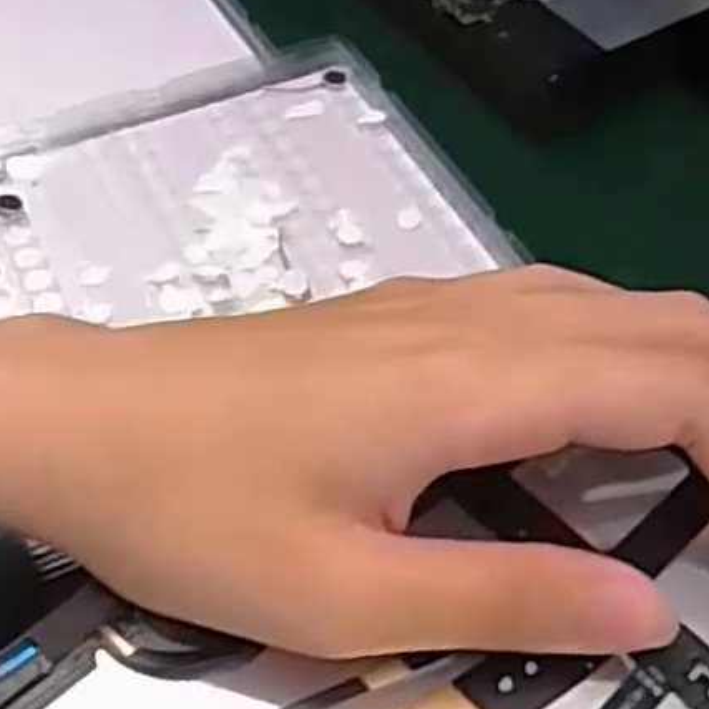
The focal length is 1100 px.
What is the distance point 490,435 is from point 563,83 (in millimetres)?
314

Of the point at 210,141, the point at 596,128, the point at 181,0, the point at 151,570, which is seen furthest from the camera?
the point at 181,0

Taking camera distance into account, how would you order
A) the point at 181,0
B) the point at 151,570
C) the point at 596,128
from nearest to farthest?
1. the point at 151,570
2. the point at 596,128
3. the point at 181,0

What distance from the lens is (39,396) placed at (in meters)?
0.220

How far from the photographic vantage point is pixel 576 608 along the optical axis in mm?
205

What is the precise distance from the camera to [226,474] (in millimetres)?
203

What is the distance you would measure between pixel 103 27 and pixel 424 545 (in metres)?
0.450

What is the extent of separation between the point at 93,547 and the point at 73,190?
9.22 inches

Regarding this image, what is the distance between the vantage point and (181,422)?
0.686 ft

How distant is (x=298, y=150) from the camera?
16.73 inches

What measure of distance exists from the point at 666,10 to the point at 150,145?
0.256 metres

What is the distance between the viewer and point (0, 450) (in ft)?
0.708

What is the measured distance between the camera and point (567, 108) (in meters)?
0.469

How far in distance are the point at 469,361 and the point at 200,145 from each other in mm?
255

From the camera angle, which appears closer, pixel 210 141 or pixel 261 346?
pixel 261 346

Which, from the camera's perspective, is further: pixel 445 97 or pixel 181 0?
pixel 181 0

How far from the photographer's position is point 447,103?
1.594ft

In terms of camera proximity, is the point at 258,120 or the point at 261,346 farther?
the point at 258,120

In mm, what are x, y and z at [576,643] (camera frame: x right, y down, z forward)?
(41, 53, 207)

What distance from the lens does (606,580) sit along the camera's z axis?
204 mm

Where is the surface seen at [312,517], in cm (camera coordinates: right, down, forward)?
(-0.7, 2.8, 20.0)

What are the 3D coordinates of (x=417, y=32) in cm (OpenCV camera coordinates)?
(2.9, -15.1, 50.4)

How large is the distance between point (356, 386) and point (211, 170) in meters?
0.231
